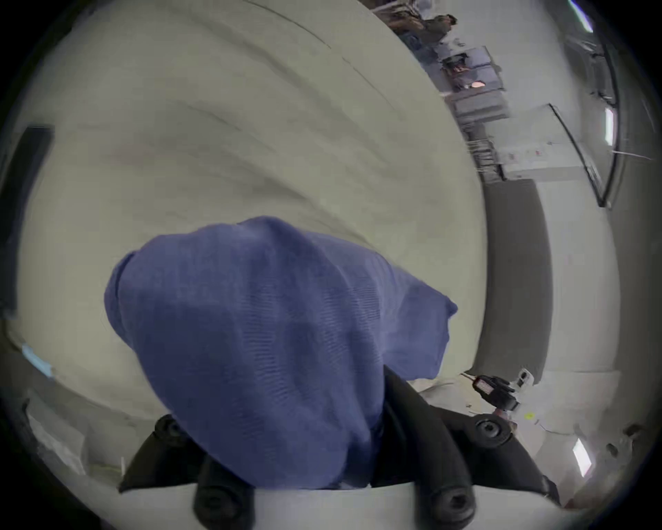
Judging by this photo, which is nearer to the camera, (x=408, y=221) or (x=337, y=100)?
(x=337, y=100)

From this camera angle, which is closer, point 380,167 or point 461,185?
point 380,167

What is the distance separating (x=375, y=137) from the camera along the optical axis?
0.27 m

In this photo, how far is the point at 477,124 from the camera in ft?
13.04

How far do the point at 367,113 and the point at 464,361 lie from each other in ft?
3.37

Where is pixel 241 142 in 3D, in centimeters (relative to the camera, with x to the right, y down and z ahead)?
(-8.4, -11.6, 15.0)

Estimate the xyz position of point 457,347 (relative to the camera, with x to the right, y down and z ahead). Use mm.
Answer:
(470, 306, 598)

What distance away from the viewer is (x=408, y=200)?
324 mm

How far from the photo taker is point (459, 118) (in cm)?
406.0

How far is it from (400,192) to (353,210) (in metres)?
0.13

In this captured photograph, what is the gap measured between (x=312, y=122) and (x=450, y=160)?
24.31 inches

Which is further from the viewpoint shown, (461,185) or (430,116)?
(461,185)

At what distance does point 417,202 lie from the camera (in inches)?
13.67

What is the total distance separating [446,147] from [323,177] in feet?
2.10

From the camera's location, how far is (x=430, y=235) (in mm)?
381

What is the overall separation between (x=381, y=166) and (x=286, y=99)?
0.561 feet

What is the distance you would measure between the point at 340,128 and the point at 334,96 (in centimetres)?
6.2

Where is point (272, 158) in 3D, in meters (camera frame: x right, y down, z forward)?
(-0.057, -0.105, 0.170)

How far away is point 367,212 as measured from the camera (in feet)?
0.83

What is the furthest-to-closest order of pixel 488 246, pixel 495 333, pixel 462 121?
pixel 462 121
pixel 488 246
pixel 495 333

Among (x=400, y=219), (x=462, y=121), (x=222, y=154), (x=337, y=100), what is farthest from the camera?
(x=462, y=121)

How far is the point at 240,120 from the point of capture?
0.474 ft

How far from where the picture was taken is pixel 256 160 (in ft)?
0.53
